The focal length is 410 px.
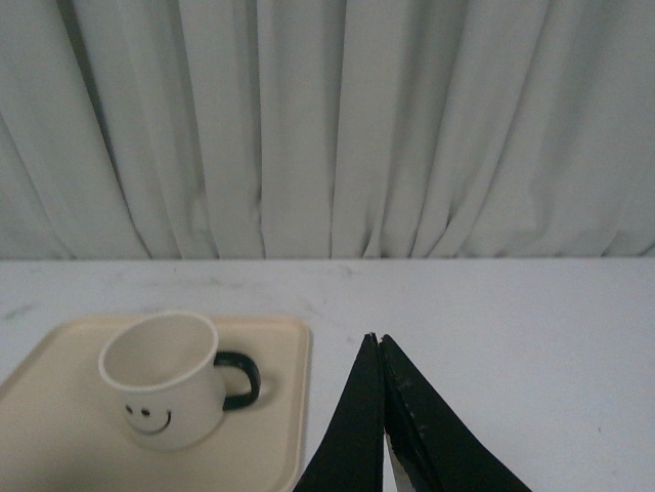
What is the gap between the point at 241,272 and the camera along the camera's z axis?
60.0 cm

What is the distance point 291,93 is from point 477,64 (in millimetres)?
206

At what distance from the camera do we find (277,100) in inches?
18.20

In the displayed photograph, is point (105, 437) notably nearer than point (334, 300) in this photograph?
Yes

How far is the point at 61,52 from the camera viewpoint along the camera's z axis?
44.4 cm

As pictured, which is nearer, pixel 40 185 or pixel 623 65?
pixel 623 65

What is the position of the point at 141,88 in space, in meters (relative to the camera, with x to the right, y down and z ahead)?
(-0.206, -0.179, 0.447)

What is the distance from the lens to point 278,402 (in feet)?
1.305

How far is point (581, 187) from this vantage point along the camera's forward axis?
0.539 meters

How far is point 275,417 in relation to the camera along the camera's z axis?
0.383 m

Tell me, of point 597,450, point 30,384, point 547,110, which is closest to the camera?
point 597,450

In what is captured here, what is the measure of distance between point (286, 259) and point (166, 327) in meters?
0.270

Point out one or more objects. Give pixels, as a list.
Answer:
- mug (161, 379)

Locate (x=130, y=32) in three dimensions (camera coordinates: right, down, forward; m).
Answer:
(-0.203, -0.225, 0.416)

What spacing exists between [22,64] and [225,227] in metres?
0.291

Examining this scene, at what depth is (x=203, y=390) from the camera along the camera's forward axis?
1.089 ft

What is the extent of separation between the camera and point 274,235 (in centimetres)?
59.3

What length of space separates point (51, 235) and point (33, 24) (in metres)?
0.294
